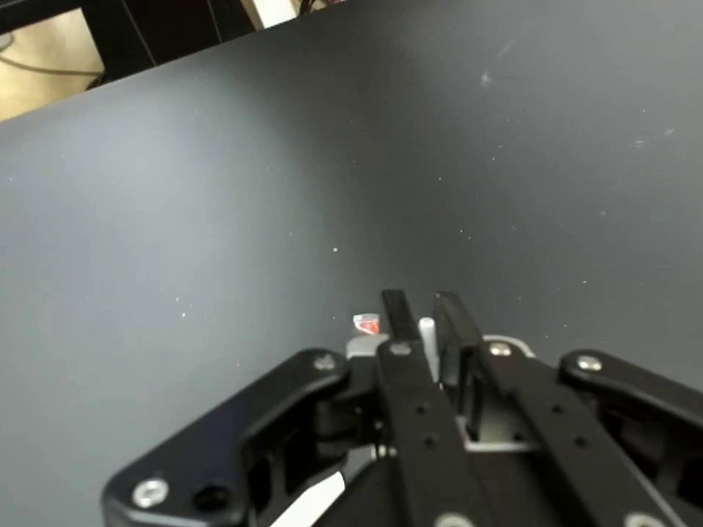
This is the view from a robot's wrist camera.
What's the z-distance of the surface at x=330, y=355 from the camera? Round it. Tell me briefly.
Somewhere near 5 in.
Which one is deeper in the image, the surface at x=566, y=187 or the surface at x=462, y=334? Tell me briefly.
The surface at x=566, y=187 is more distant.
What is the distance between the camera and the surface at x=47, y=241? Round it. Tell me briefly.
About 16 in.
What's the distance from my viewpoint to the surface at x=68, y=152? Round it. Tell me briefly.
It's roughly 17 in from the lens.
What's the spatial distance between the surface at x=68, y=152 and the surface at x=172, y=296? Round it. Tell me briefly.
That's roughly 6 in.
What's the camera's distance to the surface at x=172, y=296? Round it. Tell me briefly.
15 in, roughly.
